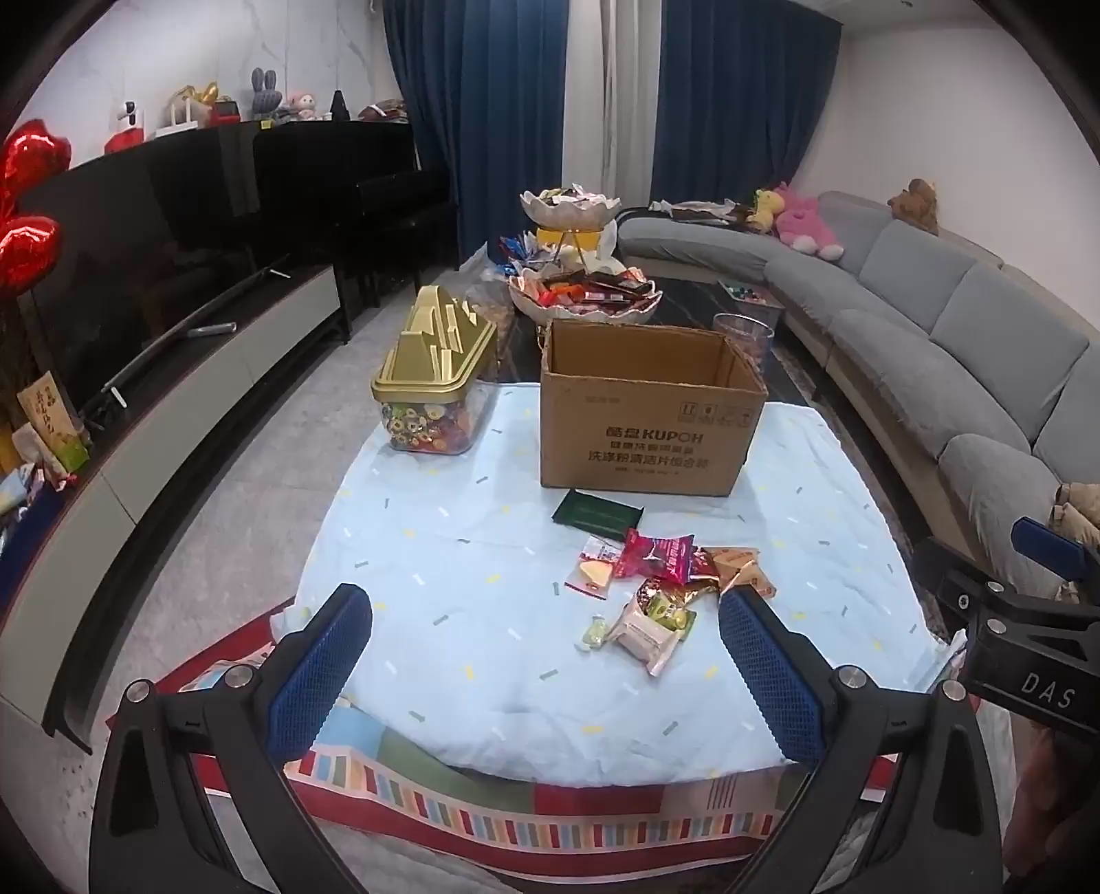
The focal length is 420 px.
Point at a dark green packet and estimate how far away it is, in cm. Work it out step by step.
Pixel: (597, 514)
Edge pixels: (559, 505), (635, 527)
Apparent size = sqrt((635 - 559)**2 + (527 - 505)**2) = 79 px
True size ~ 8.7 cm
Distance = focal length * true size / apparent size = 420 * 8.7 / 79 = 46.3 cm
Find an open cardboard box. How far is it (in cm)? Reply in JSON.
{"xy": [650, 406], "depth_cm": 40.6}
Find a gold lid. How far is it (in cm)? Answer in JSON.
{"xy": [434, 386], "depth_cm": 47.7}
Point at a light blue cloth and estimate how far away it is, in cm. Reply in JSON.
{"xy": [482, 619], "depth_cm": 36.8}
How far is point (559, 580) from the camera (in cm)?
40.2
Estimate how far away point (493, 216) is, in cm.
238.6
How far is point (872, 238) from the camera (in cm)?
151.7
